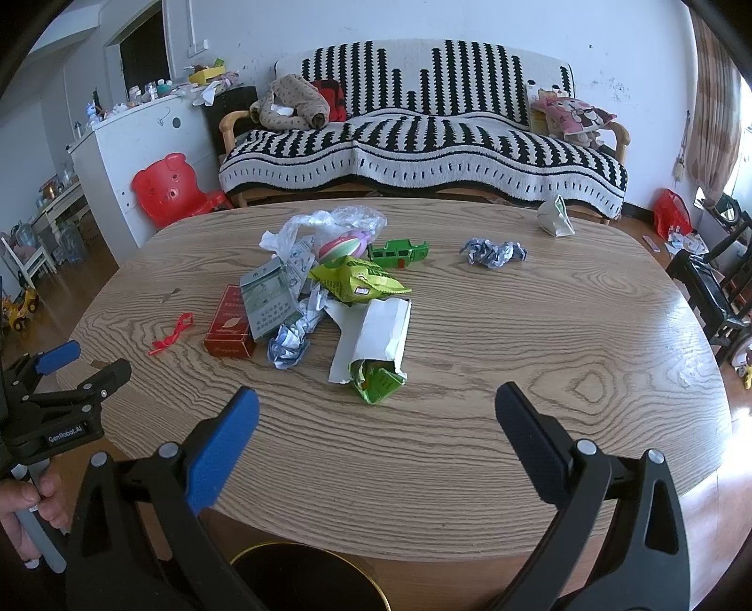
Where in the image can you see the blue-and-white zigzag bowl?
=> This photo doesn't show any blue-and-white zigzag bowl.
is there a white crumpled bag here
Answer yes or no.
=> Yes
